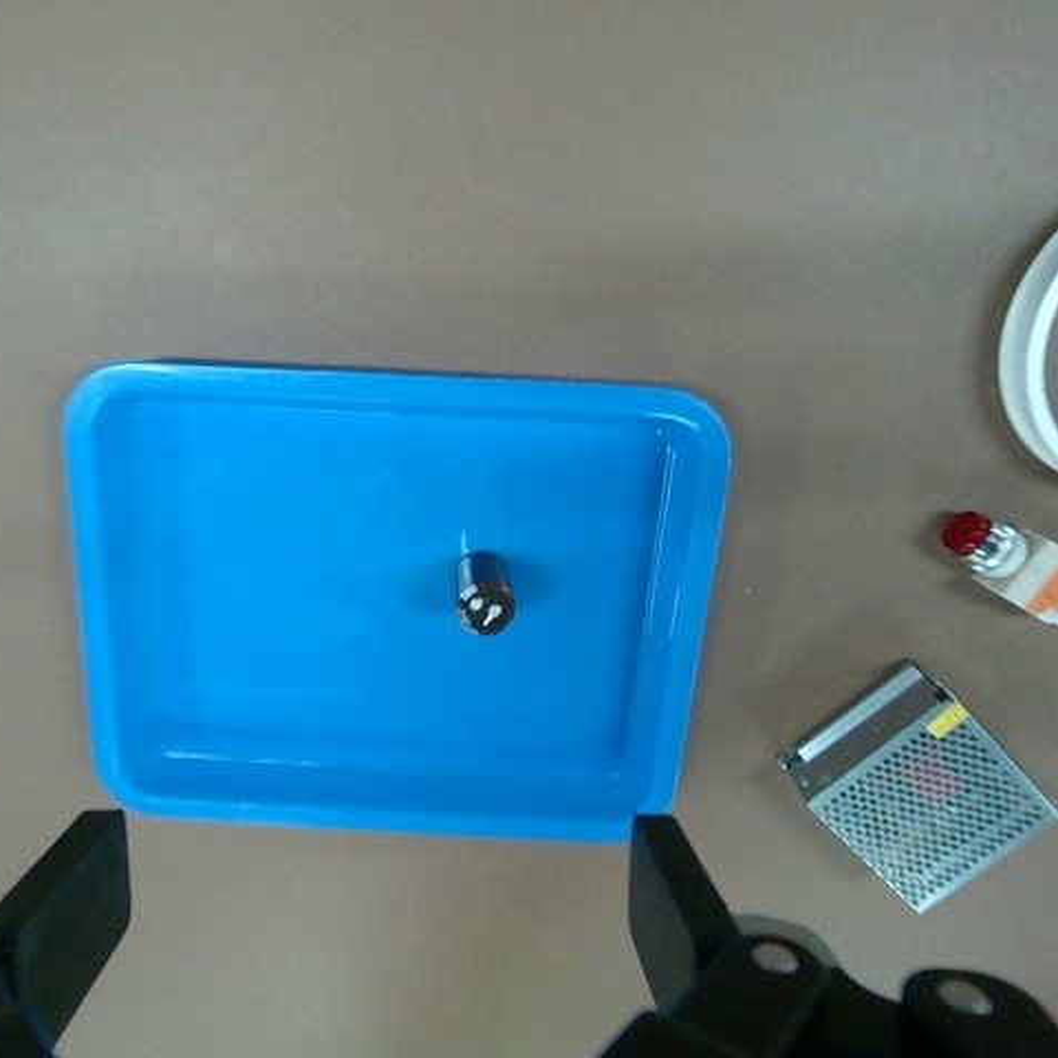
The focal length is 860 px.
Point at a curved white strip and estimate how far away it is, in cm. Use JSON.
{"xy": [1045, 285], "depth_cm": 40.8}
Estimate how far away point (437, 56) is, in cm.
39.8
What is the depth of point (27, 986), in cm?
11.5
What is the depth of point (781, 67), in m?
0.397
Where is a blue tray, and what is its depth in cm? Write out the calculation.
Location: (276, 519)
Endpoints: (78, 586), (701, 617)
Apparent size = sqrt((701 - 78)^2 + (617 - 586)^2) = 624 px
Physical size: about 33.2 cm
Depth = focal length * physical size / apparent size = 860 * 33.2 / 624 = 45.8 cm
